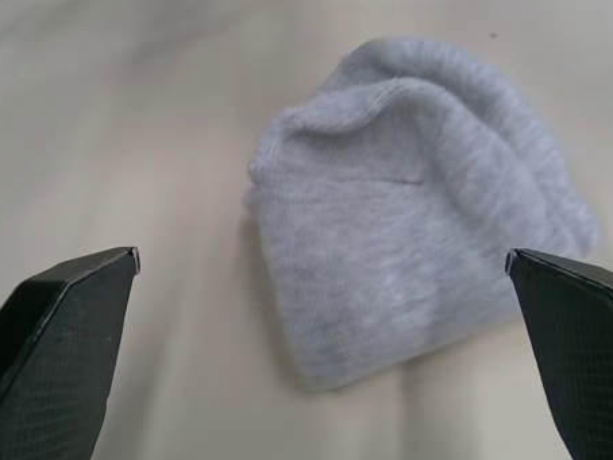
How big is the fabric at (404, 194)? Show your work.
Physical span ≈ 9.2 cm
Opposite edges: (264, 252), (549, 135)
Apparent span = √((549 − 264)² + (252 − 135)²) = 308 px
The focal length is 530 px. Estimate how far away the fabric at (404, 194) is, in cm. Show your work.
Distance from the camera = focal length × physical span ÷ apparent span = 530 × 9.2 ÷ 308 = 15.8 cm
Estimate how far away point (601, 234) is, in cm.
14.6
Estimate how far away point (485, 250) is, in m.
0.14
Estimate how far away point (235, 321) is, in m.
0.16
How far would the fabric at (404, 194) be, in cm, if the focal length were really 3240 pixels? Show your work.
Distance from the camera = focal length × physical span ÷ apparent span = 3240 × 9.2 ÷ 308 = 96.8 cm
